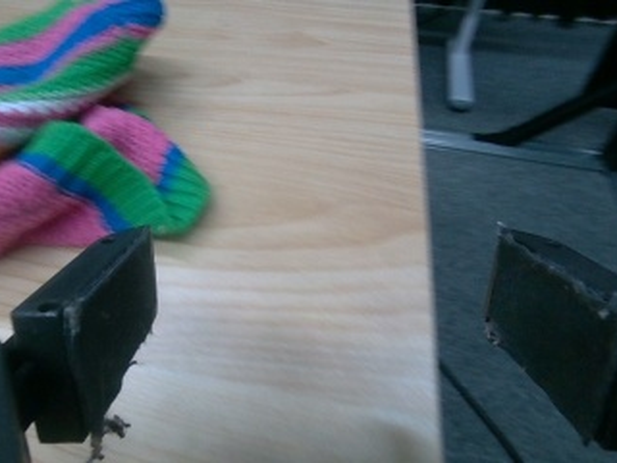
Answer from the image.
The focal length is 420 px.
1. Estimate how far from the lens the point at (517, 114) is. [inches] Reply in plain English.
The point at (517, 114) sits 51.7 inches from the camera.
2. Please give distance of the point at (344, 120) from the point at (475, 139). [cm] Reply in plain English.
The segment joining the point at (344, 120) and the point at (475, 139) has a length of 110.7 centimetres.
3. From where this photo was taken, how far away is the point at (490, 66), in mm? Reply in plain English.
The camera is separated from the point at (490, 66) by 1521 millimetres.
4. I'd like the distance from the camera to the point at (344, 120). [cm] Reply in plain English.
From the lens, the point at (344, 120) is about 24.1 centimetres away.
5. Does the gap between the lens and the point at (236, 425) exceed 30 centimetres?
Nope
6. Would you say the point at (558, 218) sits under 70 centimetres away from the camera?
Nope
